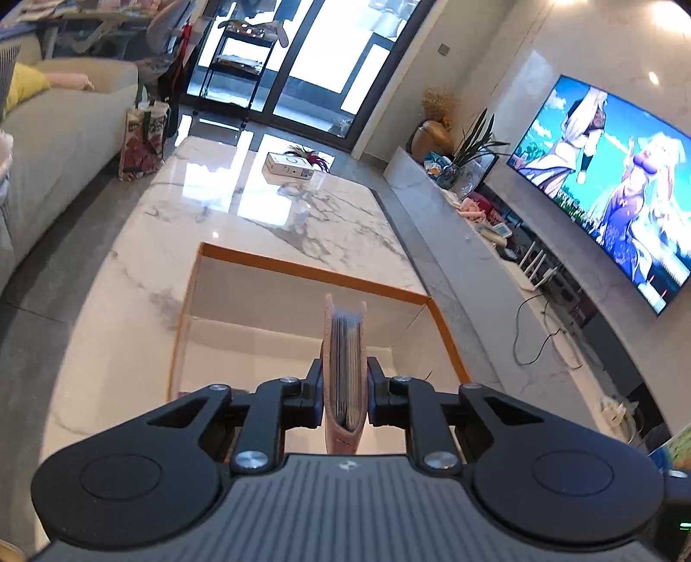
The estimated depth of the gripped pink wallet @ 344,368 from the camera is 12.2 cm.
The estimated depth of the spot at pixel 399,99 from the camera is 239.4 cm.
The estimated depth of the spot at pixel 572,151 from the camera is 117.9 cm.
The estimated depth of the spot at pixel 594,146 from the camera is 105.2 cm.
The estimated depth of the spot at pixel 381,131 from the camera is 259.9 cm.
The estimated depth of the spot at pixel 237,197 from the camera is 61.8 cm.
